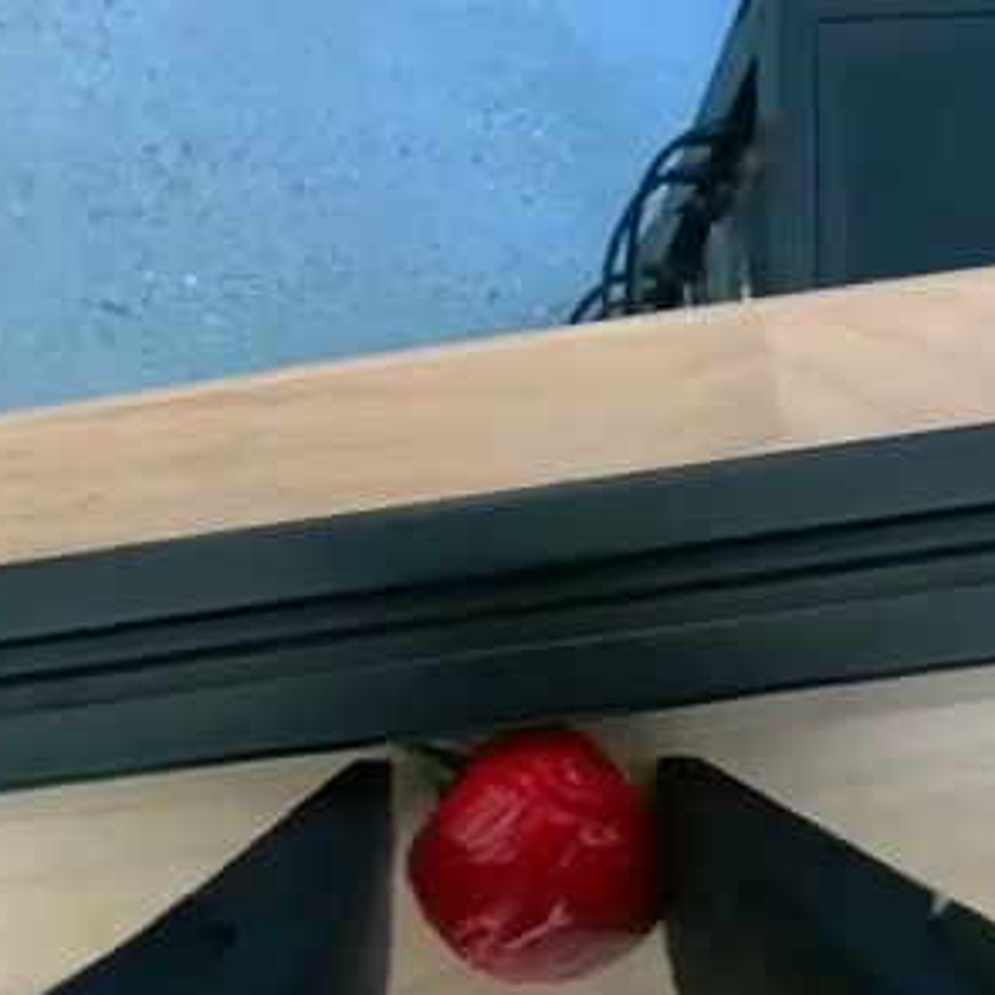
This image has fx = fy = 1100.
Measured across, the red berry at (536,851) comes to 0.021 m.
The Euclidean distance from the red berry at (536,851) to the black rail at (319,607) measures 0.028 m.
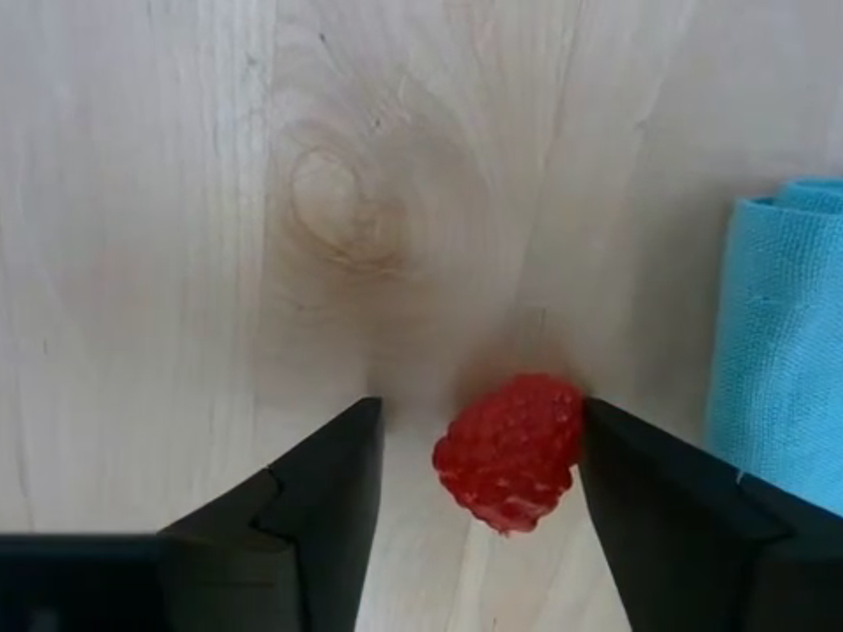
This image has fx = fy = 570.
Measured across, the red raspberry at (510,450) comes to 0.023 m.
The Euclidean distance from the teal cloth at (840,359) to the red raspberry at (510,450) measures 0.055 m.
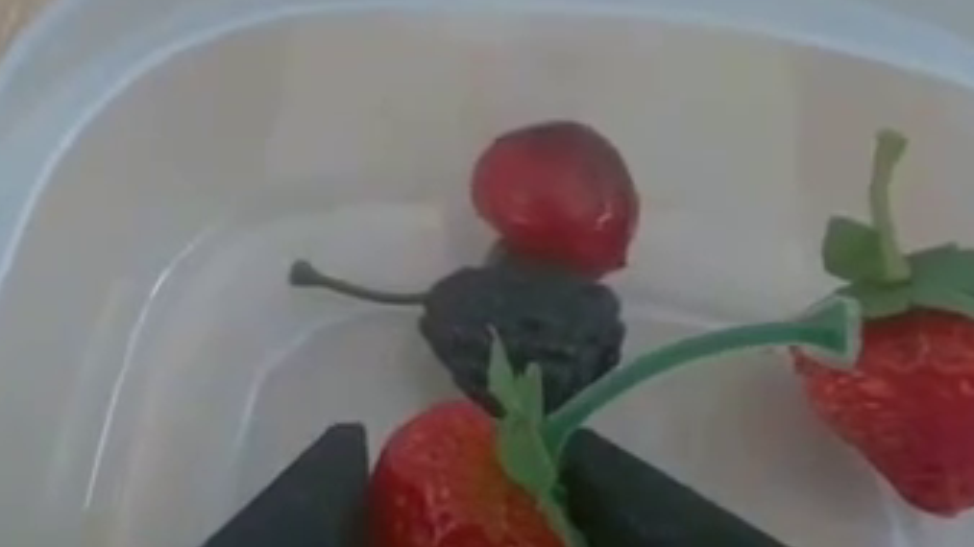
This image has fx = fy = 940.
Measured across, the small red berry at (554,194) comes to 0.024 m.
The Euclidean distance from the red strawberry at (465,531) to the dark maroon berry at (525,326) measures 0.035 m.
